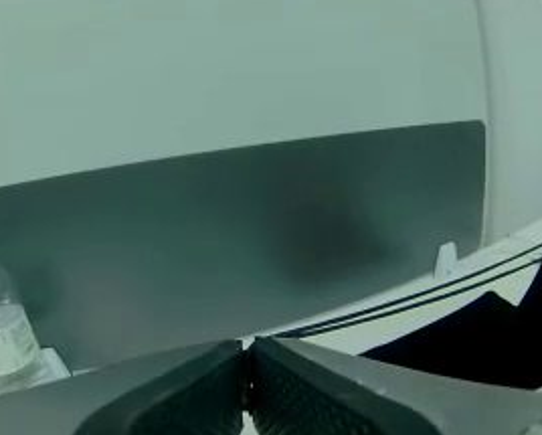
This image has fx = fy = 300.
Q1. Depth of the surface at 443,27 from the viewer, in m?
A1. 0.688 meters.

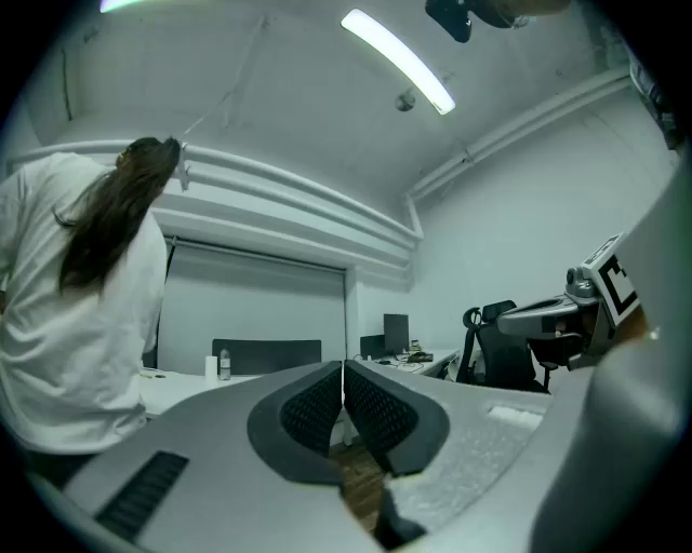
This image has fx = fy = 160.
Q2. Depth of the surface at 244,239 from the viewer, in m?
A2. 1.239 meters.

